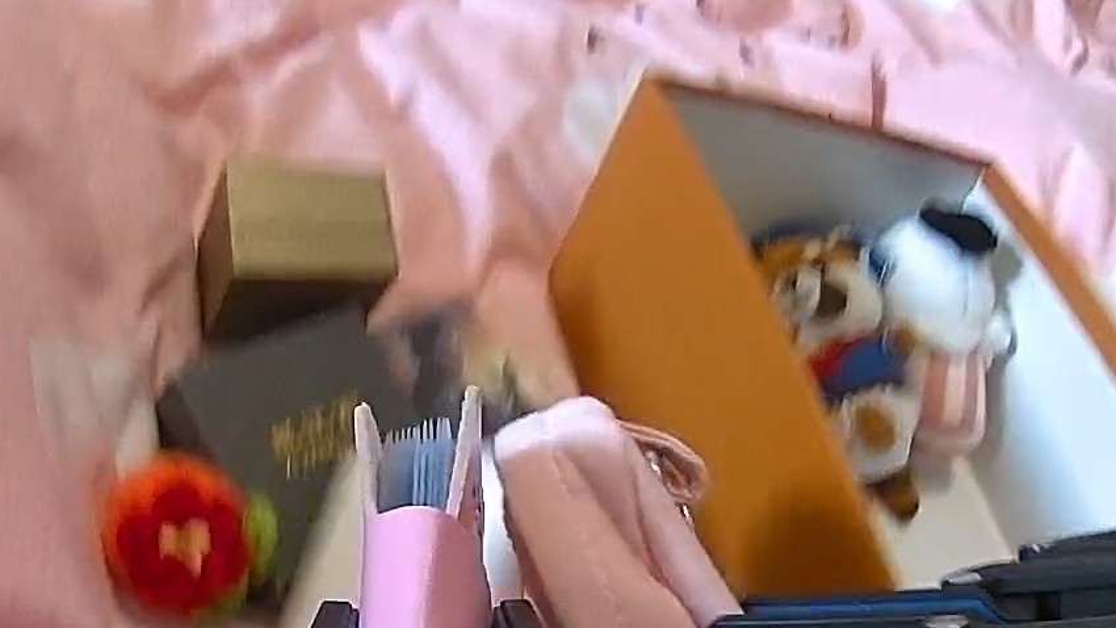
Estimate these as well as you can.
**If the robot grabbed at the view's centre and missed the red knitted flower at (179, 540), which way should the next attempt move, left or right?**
Left

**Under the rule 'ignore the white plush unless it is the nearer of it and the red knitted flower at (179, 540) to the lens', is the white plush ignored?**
Yes

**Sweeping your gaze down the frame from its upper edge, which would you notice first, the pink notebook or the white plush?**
The white plush

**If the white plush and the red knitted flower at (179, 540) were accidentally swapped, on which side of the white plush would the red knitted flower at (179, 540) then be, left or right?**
Right

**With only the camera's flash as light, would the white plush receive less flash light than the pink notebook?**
Yes

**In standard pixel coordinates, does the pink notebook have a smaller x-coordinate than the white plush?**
Yes

